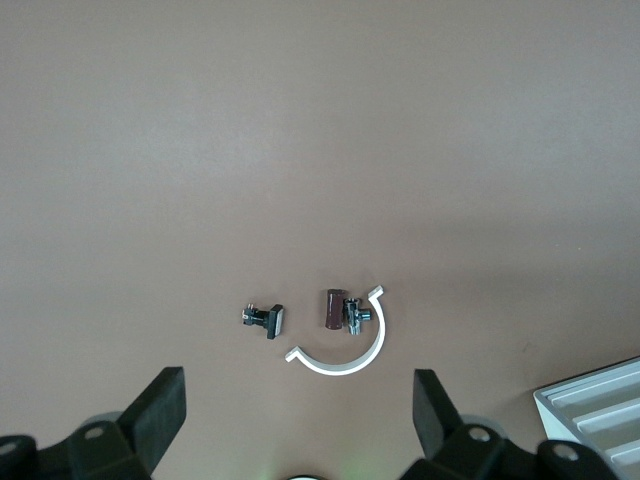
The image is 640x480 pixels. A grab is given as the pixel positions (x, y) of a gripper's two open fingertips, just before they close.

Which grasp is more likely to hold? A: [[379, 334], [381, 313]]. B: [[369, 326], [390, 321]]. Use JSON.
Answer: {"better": "B", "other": "too_narrow"}

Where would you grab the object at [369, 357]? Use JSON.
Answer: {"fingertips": [[358, 345], [383, 357]]}

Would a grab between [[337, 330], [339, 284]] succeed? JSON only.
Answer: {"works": true}

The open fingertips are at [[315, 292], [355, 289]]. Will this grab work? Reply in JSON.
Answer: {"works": true}

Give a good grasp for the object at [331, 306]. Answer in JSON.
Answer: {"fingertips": [[316, 299], [353, 302]]}

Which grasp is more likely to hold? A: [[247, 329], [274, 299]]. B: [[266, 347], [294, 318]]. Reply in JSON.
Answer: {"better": "A", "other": "slips"}

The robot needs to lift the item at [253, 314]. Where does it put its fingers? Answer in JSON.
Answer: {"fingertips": [[240, 316], [286, 319]]}

